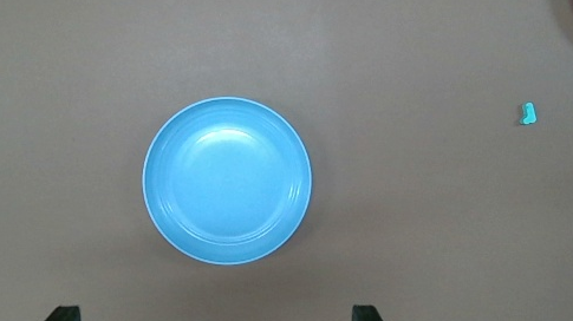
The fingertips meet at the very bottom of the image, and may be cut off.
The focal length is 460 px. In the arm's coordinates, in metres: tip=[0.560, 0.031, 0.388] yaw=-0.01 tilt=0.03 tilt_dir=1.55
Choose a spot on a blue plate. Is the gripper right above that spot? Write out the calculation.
Blue plate: at (226, 166)
Where the gripper would land: (239, 173)
Error right in the picture ≈ -0.016 m
Error up in the picture ≈ 0.009 m
Picture right, in the arm's axes = (cos(yaw), sin(yaw)) = (cos(-0.01), sin(-0.01)) = (1.000, -0.010)
Picture up, in the arm's axes = (-sin(yaw), cos(yaw)) = (0.010, 1.000)
Move = error right × picture right + error up × picture up = -0.016 × (1.000, -0.010) + 0.009 × (0.010, 1.000) = (-0.016, 0.009) m
Target = tip + move = (0.560, 0.031) + (-0.016, 0.009) = (0.544, 0.040) m
Distance to move = √((-0.016)² + 0.009²) = 0.018 m
Lined up (within 0.02 m)? 0.018 < 0.02, so yes
